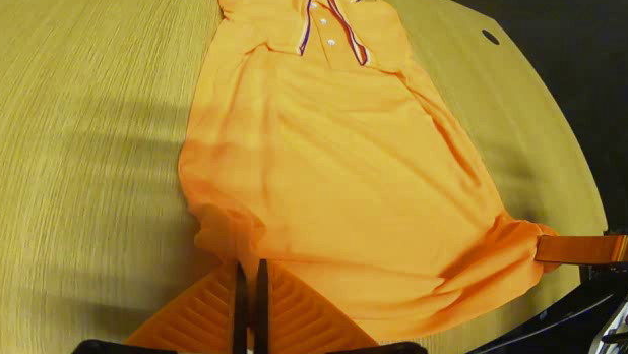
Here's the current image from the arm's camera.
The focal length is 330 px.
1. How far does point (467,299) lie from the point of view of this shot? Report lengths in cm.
25.3
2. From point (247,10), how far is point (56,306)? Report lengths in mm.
424
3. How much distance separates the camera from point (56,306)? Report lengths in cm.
16.1
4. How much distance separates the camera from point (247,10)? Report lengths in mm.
365
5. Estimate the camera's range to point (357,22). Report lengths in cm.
43.0
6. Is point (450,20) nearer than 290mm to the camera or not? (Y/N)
N.
